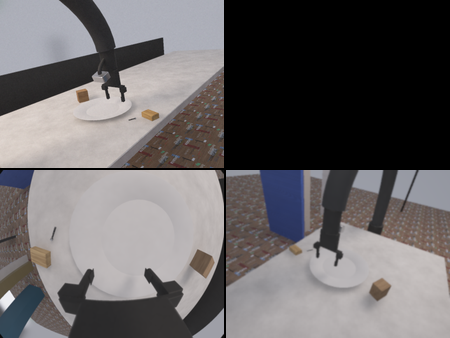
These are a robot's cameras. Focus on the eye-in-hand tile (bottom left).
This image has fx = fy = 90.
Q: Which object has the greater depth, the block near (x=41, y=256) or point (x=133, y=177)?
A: the block near (x=41, y=256)
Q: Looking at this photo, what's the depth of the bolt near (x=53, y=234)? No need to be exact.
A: 5 inches
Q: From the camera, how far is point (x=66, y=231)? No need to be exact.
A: 5 inches
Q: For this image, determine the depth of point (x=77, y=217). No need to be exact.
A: 4 inches
